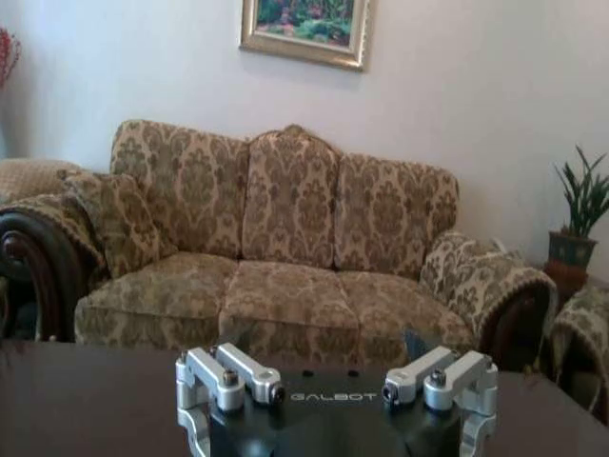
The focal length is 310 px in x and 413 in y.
The distance from the camera to the surface at [79, 52] exceeds that to the surface at [156, 370] by one hundred nine centimetres.
Seen from the camera, the surface at [283, 91] lies at a depth of one hundred ninety-seven centimetres.
From the look of it, the surface at [368, 49] is one hundred ninety-eight centimetres from the camera.
For the surface at [562, 285] versus the surface at [504, 264], closer to the camera is the surface at [504, 264].
The distance separating the surface at [283, 91] and the surface at [156, 370] is roughly one hundred fifty-five centimetres.
From where the picture was taken, the surface at [258, 50] is about one hundred ninety-two centimetres away.
